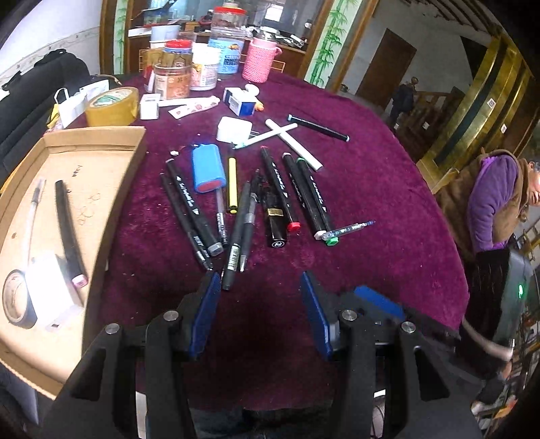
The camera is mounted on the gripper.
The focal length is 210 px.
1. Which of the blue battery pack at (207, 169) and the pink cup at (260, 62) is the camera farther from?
pink cup
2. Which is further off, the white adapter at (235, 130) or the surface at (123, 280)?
white adapter at (235, 130)
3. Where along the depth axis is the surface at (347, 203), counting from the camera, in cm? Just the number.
29.4
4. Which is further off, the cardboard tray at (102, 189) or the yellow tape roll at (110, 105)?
yellow tape roll
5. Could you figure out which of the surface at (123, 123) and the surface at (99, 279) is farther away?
surface at (123, 123)
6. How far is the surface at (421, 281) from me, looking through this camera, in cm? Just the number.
24.3
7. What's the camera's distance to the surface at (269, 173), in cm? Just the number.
27.4
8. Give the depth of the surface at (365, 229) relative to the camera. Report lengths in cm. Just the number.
27.2
